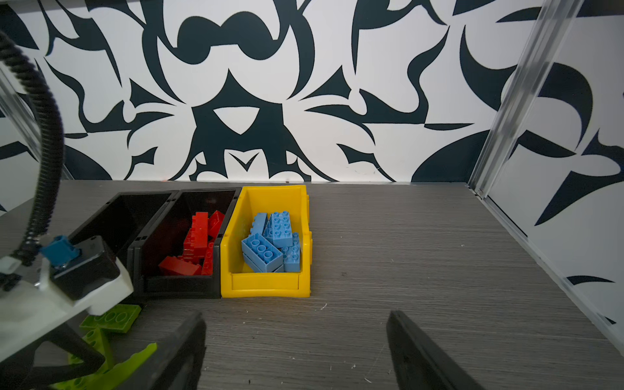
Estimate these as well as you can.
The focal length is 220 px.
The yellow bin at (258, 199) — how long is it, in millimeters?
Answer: 182 millimeters
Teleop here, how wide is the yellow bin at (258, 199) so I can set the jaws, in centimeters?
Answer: 12 centimeters
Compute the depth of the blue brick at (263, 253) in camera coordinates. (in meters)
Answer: 0.32 meters
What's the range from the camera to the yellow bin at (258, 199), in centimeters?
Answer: 41 centimeters
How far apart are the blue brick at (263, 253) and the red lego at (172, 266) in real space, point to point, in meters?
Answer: 0.14 meters
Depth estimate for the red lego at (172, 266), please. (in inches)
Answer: 13 inches
